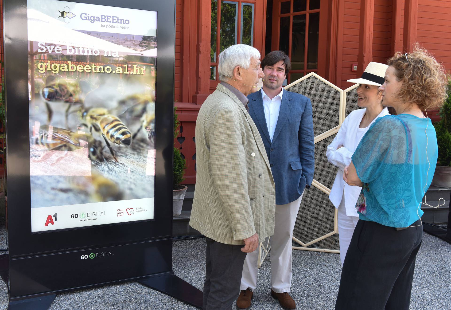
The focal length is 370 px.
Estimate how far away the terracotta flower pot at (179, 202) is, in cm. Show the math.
Edges: (181, 184), (173, 216)
Physical span ≈ 40.0 cm
Span in pixels = √((181 − 173)² + (216 − 184)²) = 33 px
Depth = focal length × physical span ÷ span in pixels = 370 × 40.0 ÷ 33 = 448.5 cm
